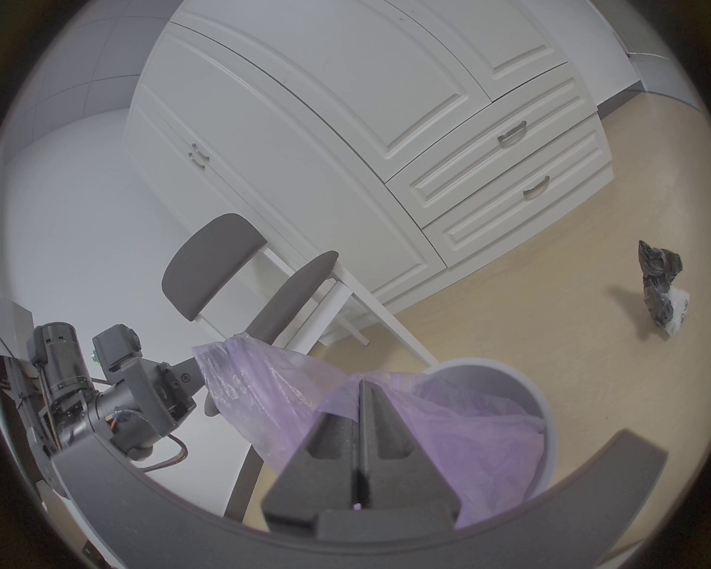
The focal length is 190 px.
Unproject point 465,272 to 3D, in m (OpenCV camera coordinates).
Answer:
(0.406, -0.045, 0.651)

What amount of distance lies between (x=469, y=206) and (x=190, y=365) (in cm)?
68.8

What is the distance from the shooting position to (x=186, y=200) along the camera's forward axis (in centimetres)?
65.6

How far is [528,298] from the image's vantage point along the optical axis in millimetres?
414

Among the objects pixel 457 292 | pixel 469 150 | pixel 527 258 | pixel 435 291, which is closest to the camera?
pixel 469 150

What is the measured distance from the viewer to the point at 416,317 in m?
0.724

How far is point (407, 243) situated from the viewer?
62.6cm

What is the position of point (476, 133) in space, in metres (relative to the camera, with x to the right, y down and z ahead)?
(0.326, -0.407, 0.380)

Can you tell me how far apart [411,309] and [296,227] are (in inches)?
21.80

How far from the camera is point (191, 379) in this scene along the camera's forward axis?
0.352ft

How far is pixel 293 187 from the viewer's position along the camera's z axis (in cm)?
57.3

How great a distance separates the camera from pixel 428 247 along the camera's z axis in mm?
619

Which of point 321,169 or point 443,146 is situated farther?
point 321,169

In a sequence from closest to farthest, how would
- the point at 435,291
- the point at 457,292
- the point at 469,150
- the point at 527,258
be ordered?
the point at 469,150 → the point at 527,258 → the point at 457,292 → the point at 435,291

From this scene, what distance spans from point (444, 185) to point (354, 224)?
0.307 m

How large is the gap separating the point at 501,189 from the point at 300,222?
0.666 metres

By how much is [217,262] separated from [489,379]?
0.746 m

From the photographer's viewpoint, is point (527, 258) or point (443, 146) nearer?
point (443, 146)

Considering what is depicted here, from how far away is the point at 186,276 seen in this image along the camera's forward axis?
19.70 inches

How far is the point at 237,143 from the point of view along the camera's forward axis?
49.7cm

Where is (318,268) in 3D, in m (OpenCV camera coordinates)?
(-0.067, -0.030, 0.341)

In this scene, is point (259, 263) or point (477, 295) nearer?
point (477, 295)

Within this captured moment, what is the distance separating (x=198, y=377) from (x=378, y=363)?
66.0 centimetres
